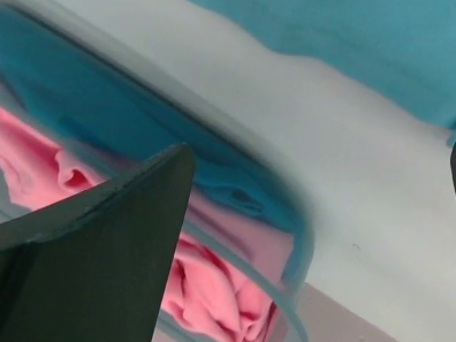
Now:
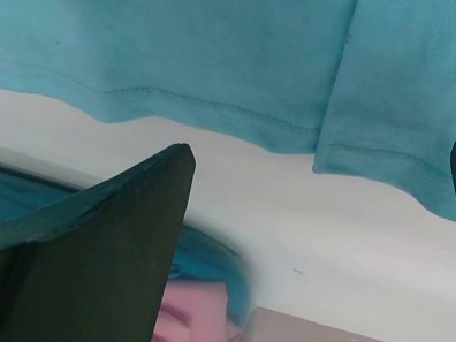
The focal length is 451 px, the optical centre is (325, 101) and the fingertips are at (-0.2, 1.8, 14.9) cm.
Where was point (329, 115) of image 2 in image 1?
out of view
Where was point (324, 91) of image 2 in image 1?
out of view
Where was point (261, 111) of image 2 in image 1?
[426, 75]
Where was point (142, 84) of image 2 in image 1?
[323, 26]
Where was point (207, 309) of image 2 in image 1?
[271, 253]
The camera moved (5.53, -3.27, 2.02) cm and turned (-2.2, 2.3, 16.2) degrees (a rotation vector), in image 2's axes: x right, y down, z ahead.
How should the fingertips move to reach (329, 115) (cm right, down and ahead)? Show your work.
Match in image 1: out of view, so can't triangulate
Depth ≈ 16.9 cm
Right of the camera = (x − centre x) × depth ÷ focal length = (329 − 325) × 16.9 ÷ 451 = 0.1 cm
Down from the camera = (y − centre y) × depth ÷ focal length = (115 − 101) × 16.9 ÷ 451 = 0.5 cm
Offset = (right, down, depth) − fingertips = (0.1, 0.5, 16.9) − (-0.2, 1.8, 14.9) = (0.3, -1.3, 2.0) cm
Would the fingertips close on that exact spot? no
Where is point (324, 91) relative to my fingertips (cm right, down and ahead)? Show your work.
Match in image 1: out of view, so can't triangulate
Depth ≈ 16.3 cm
Right of the camera = (x − centre x) × depth ÷ focal length = (324 − 325) × 16.3 ÷ 451 = 0.0 cm
Down from the camera = (y − centre y) × depth ÷ focal length = (91 − 101) × 16.3 ÷ 451 = -0.4 cm
Offset = (right, down, depth) − fingertips = (0.0, -0.4, 16.3) − (-0.2, 1.8, 14.9) = (0.2, -2.2, 1.4) cm
Would the fingertips close on that exact spot? no
